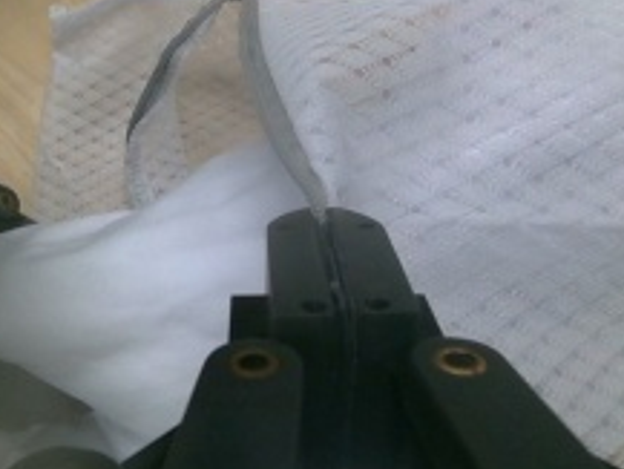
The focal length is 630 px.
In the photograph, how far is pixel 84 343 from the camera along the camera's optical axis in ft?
0.45

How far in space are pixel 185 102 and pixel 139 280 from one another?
0.11 m

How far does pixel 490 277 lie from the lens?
19.9 cm

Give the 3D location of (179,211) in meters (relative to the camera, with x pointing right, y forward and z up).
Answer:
(-0.032, 0.148, 0.006)

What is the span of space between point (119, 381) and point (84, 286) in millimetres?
23

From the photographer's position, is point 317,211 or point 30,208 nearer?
point 317,211

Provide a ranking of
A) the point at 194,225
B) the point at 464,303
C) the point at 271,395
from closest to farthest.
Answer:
the point at 271,395, the point at 194,225, the point at 464,303

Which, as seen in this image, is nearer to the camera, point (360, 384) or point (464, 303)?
point (360, 384)

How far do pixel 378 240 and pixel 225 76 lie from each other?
0.513 feet

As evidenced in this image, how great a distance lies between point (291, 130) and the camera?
146 mm

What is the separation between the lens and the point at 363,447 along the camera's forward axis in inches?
3.18

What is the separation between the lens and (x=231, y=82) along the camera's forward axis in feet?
0.78

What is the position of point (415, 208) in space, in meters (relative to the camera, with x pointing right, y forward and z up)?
(0.031, 0.191, 0.008)

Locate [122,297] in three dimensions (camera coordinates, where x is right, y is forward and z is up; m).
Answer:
(-0.043, 0.138, -0.014)

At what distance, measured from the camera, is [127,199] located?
223 millimetres

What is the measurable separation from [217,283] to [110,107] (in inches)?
5.02

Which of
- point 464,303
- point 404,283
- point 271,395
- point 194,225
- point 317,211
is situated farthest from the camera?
point 464,303

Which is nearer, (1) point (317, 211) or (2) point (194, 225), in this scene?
(1) point (317, 211)

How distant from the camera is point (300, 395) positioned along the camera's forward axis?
66mm

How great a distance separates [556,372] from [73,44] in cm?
21.1

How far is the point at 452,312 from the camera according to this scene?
19.4 cm

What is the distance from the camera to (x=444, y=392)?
0.07 m

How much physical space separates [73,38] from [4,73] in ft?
0.13
